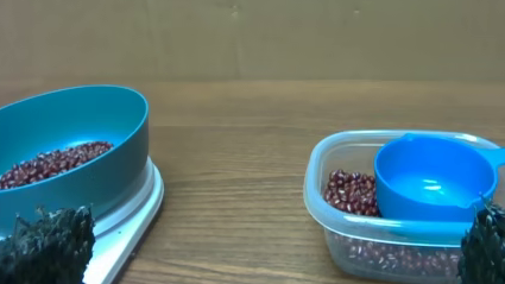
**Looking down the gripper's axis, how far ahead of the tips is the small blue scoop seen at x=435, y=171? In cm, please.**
19.8

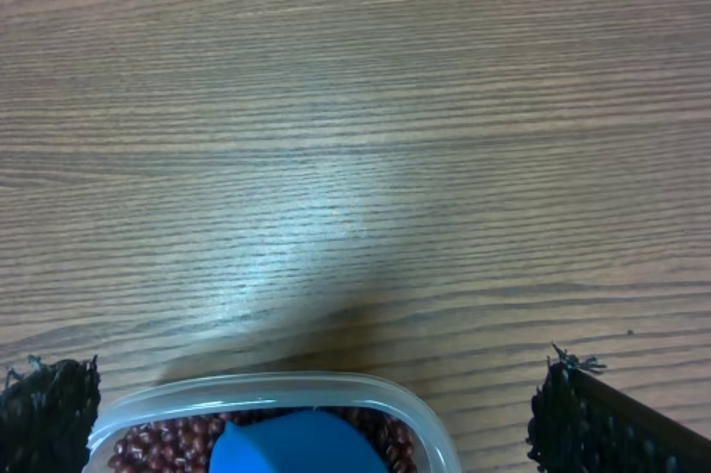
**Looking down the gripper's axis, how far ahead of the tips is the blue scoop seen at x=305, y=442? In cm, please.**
4.6

